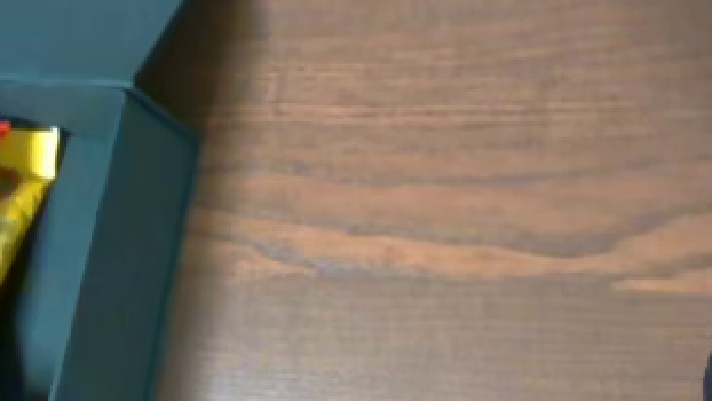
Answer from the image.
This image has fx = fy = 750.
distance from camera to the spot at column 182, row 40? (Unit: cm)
roughly 42.2 centimeters
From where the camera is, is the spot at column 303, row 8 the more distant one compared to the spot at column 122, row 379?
yes
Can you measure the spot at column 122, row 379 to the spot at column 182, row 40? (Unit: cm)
roughly 18.9 centimeters
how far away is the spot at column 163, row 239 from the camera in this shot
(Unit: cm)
roughly 37.4 centimeters
